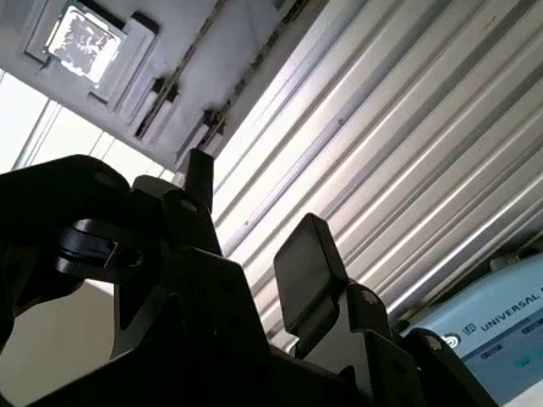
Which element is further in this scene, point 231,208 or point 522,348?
point 522,348

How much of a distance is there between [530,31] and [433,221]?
135 millimetres

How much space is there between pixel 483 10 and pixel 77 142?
0.265m

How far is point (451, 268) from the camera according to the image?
386 mm

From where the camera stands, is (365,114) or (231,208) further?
(231,208)

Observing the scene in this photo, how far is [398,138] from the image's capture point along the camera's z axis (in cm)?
33.3

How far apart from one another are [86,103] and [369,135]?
185 mm

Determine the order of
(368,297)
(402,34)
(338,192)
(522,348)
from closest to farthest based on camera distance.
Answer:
1. (368,297)
2. (402,34)
3. (338,192)
4. (522,348)

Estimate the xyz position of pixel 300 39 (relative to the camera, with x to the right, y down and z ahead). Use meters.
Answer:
(0.016, -0.097, 0.294)

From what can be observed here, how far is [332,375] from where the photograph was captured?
3.50 inches

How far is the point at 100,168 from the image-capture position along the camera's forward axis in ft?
0.358

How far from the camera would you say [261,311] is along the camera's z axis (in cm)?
39.4

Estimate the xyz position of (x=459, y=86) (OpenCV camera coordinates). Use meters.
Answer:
(0.118, -0.074, 0.319)

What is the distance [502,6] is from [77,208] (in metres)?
0.292

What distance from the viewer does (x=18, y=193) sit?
0.088 metres

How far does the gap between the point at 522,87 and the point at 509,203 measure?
84mm

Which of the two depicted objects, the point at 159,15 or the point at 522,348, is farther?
the point at 522,348

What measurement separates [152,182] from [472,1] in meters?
0.252

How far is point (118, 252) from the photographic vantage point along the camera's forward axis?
10.2cm

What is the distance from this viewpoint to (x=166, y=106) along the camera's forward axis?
283 mm

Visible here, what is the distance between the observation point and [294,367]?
0.083 m

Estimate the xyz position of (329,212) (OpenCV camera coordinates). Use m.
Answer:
(0.041, 0.007, 0.355)

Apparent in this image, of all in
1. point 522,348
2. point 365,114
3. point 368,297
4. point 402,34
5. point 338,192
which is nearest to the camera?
point 368,297
